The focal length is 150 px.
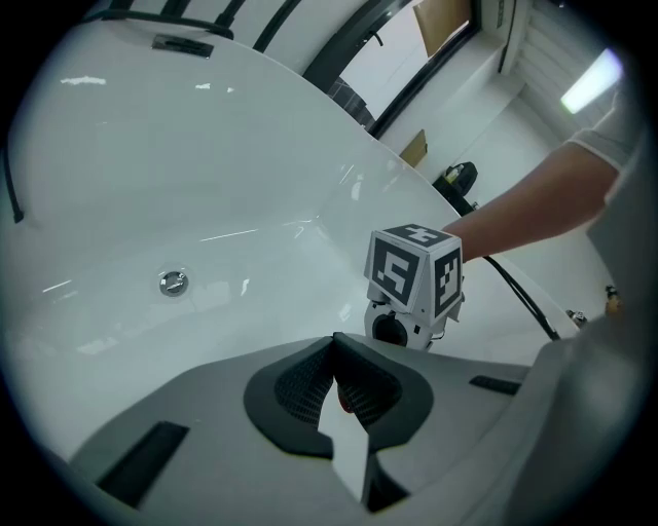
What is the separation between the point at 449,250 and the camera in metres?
0.111

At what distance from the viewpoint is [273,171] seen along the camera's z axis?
1.278ft

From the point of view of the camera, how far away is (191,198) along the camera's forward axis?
27.1cm

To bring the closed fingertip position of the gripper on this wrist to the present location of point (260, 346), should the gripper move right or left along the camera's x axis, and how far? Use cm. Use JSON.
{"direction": "left", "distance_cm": 16.1}

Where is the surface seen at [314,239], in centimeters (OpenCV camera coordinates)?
(-6.3, -8.2, 60.9)

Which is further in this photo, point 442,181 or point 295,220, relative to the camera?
point 442,181

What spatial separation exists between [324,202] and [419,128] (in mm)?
1294

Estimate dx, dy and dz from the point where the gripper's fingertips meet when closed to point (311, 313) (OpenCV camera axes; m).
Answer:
(-0.061, 0.096, 0.309)

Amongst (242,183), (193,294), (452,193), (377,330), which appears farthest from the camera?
(452,193)

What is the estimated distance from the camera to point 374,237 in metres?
0.152

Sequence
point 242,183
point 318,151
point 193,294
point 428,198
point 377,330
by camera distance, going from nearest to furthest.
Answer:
1. point 377,330
2. point 193,294
3. point 242,183
4. point 318,151
5. point 428,198

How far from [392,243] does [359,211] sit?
1.708 feet

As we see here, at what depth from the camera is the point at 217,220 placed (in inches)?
14.12

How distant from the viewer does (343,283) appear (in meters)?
0.558

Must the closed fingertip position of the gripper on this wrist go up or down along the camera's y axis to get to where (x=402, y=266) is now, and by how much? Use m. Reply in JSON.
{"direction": "up", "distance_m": 0.048}

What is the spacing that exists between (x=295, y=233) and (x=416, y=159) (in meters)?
1.783

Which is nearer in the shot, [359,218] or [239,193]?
[239,193]

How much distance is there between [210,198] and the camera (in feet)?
1.011

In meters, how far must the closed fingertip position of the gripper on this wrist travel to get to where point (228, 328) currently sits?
0.306

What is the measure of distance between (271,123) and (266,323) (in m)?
0.482

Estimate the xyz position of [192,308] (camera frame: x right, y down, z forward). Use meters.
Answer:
(-0.300, 0.106, 0.266)

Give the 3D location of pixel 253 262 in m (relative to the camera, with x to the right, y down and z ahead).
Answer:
(-0.217, 0.006, 0.413)

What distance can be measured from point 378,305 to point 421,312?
0.084 metres

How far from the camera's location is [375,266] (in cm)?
15.9

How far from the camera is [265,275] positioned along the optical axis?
0.413m

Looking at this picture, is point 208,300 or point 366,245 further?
point 366,245

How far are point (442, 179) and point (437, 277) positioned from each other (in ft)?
5.922
